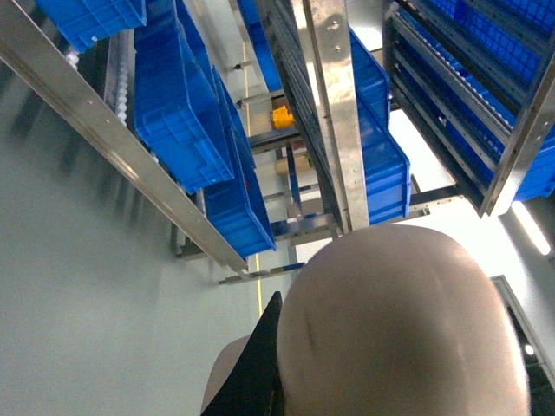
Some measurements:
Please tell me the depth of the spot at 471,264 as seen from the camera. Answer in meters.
0.075
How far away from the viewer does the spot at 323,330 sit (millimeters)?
73
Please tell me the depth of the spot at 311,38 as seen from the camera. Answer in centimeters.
69.5
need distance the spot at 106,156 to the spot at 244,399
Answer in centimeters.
95.8
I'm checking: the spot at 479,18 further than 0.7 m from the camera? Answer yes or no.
Yes.
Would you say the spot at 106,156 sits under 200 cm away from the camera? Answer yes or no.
Yes.
